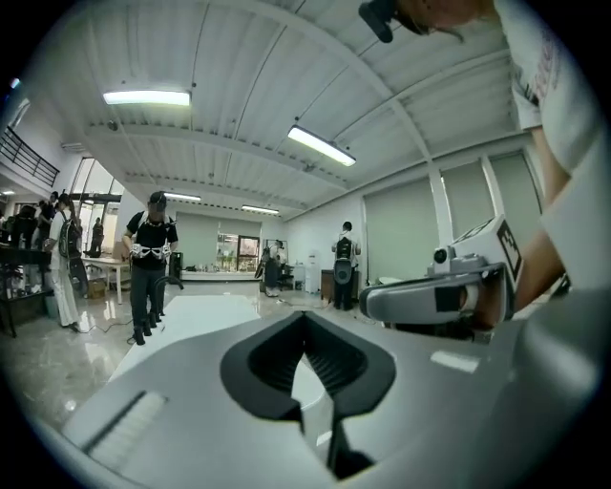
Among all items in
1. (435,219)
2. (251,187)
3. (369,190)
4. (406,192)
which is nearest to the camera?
(435,219)

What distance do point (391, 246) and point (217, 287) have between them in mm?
4723

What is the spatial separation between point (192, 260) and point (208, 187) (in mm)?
2592

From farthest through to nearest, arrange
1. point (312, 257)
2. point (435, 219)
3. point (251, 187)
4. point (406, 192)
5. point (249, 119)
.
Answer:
point (312, 257) > point (251, 187) > point (406, 192) > point (435, 219) > point (249, 119)

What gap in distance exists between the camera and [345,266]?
7.869ft

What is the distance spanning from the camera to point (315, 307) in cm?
276.0

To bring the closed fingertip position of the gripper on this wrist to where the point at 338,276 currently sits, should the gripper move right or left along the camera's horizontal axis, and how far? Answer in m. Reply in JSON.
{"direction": "right", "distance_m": 0.589}

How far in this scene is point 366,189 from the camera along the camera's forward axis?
3.018 metres

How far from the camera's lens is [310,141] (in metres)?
1.629

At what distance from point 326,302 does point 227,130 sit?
12.086ft

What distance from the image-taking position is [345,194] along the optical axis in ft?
11.552

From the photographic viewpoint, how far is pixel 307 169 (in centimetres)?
227.4

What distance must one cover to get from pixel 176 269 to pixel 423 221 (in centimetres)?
655.9

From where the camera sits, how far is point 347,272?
2398 millimetres

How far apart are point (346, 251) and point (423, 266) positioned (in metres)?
1.423

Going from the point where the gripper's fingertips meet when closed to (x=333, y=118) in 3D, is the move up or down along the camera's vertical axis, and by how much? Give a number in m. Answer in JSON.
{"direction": "up", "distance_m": 1.728}

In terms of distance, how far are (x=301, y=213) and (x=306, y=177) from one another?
200.9 cm

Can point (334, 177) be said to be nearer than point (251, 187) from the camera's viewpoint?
Yes

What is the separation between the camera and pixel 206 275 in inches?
173.87

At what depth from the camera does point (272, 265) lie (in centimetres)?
352.7

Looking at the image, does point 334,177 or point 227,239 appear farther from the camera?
point 227,239

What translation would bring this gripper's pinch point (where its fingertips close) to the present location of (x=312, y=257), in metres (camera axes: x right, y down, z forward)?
(0.243, 0.291, 4.066)

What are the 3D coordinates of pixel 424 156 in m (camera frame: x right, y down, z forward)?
(1.944, -1.449, 1.708)

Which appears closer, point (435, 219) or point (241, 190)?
point (435, 219)

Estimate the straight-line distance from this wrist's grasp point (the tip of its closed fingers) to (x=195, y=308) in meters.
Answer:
1.327

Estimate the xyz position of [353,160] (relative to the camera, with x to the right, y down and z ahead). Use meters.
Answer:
(0.761, -1.300, 1.964)

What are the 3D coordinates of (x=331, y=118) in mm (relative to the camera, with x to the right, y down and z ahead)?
(367, -1678, 1530)
